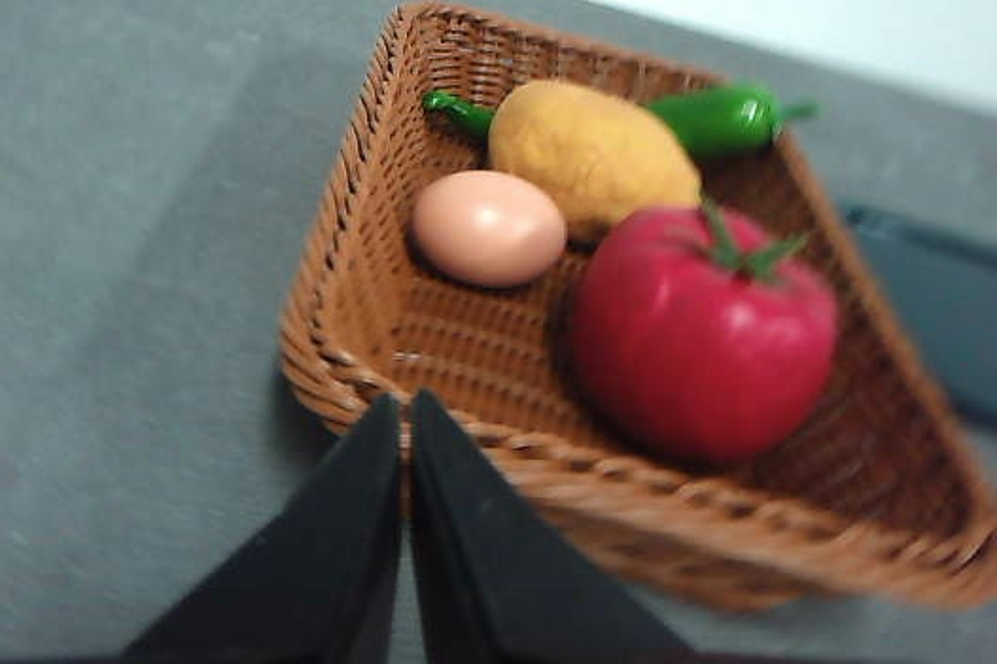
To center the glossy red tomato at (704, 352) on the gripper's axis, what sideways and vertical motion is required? right by 3.3 in and down by 2.1 in
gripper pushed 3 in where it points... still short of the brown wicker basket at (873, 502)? yep
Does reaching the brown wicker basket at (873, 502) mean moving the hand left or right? right
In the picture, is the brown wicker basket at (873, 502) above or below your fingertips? below
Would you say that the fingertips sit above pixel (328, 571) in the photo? yep
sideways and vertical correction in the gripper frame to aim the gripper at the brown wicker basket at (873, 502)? right by 5.3 in and down by 3.8 in
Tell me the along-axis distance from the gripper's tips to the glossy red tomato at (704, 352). 4.3 in
